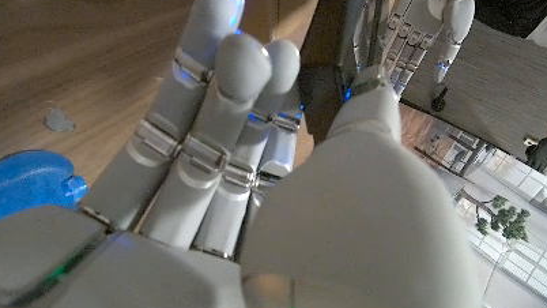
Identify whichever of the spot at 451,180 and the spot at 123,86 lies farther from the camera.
The spot at 451,180, by depth.
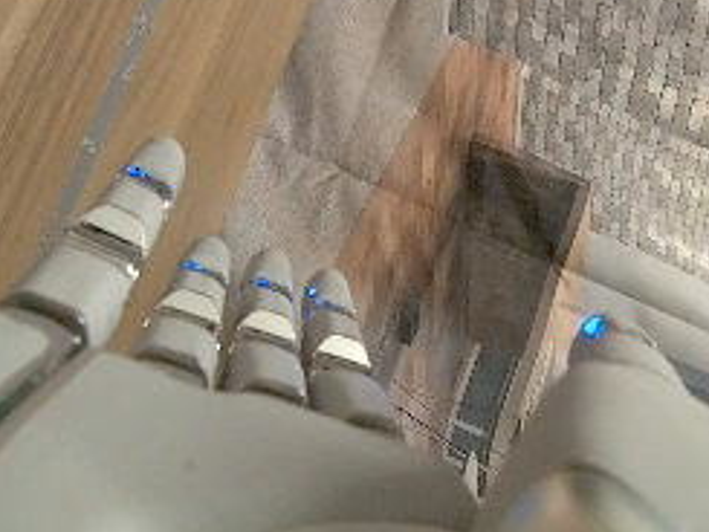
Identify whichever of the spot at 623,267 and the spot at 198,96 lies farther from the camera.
The spot at 623,267, by depth.
